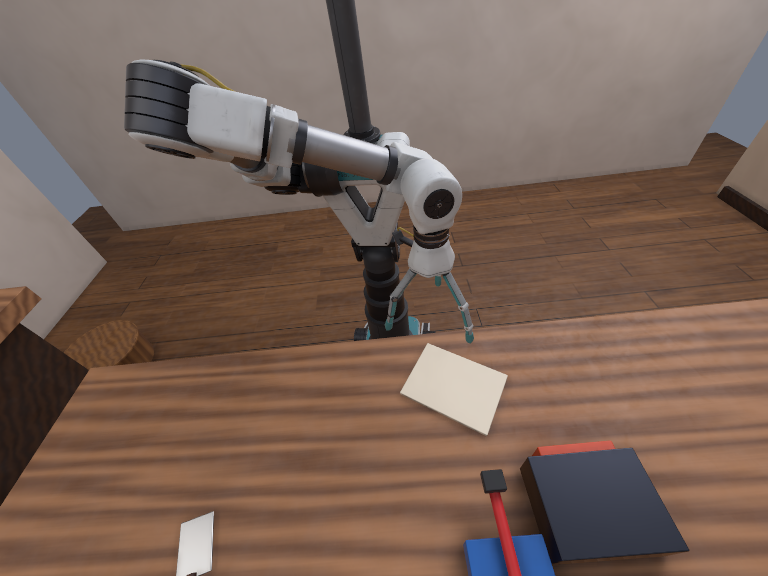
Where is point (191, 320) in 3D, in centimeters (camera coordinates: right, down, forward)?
(-126.5, 21.4, 213.4)

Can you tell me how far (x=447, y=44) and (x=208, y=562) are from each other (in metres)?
2.69

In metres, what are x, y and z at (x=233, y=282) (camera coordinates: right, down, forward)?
(-1.092, -0.040, 2.356)

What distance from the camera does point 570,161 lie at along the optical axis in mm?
2752

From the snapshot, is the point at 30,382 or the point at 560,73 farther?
the point at 560,73

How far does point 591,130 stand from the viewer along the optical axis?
2.58m

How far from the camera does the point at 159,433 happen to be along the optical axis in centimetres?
73.2

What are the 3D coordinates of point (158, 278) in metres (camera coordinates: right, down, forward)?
(-1.717, -0.072, 2.473)

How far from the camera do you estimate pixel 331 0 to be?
1.870ft

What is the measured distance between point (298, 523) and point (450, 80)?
8.535ft

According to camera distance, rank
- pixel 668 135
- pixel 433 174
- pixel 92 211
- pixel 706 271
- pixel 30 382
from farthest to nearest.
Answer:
pixel 92 211
pixel 668 135
pixel 706 271
pixel 30 382
pixel 433 174

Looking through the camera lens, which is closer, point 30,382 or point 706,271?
point 30,382

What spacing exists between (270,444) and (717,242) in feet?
9.60

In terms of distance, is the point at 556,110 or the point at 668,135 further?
the point at 668,135

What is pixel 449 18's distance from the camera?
203.3 centimetres

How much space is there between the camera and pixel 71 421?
774 millimetres

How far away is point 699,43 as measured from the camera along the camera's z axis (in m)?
2.20

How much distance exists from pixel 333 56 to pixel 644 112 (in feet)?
7.78

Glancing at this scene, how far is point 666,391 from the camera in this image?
0.69 metres

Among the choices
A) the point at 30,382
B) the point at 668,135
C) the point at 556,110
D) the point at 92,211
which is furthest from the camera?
the point at 92,211

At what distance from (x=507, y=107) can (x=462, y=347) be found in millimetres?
2314

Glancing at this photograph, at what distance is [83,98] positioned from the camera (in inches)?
88.00

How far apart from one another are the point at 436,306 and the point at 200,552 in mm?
1619
